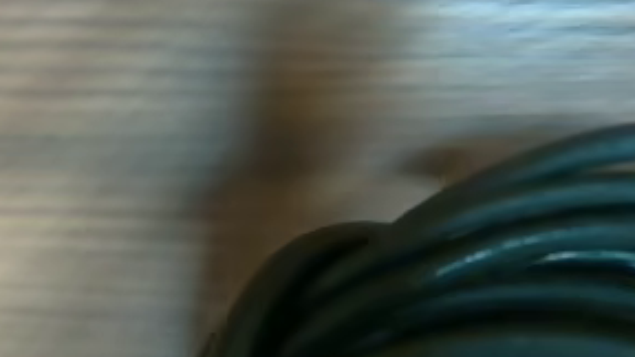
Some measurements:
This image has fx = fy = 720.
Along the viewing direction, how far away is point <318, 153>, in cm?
around 12.0 cm
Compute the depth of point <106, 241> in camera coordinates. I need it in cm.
around 12.5 cm
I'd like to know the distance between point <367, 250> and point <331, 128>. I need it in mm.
around 25 mm
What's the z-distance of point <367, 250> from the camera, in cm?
around 10.3 cm
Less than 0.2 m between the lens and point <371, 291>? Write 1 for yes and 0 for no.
1
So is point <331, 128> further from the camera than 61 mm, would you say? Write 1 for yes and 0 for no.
1
